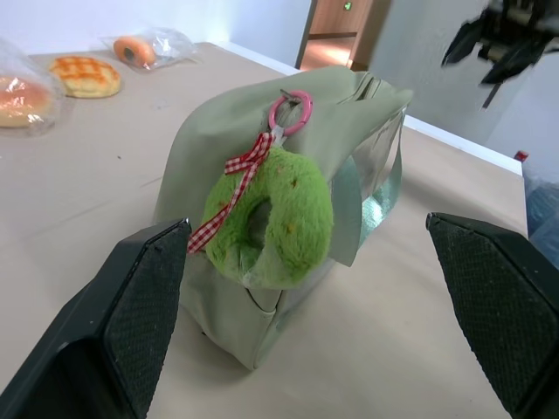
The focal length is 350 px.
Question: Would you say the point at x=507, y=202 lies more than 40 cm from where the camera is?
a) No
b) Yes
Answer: b

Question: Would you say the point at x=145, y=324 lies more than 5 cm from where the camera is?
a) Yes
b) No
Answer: a

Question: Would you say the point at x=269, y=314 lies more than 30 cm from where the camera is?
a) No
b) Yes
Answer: a

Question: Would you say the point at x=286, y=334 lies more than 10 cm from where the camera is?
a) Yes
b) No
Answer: a

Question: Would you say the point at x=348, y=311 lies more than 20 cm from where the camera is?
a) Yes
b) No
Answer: a

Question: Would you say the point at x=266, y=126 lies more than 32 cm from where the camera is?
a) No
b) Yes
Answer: a

